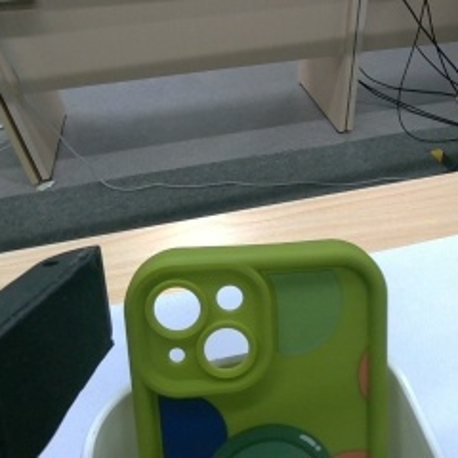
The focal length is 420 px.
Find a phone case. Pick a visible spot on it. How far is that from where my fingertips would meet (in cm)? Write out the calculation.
Where the fingertips would meet: pixel (311, 256), depth ≈ 11.4 cm
Phone case: pixel (258, 346), depth ≈ 11.9 cm
Ahead = object depth - fingertip depth = 11.9 - 11.4 = 0.5 cm
Right of the fingertips ≈ -1.5 cm
Down from the fingertips ≈ 2.6 cm
Straight-line distance = sqrt(ahead^2 + right^2 + down^2) = sqrt(0.5^2 + (-1.5)^2 + 2.6^2) = 3.0 cm
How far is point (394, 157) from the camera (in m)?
1.575
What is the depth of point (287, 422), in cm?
12.5
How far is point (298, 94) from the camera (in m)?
2.005
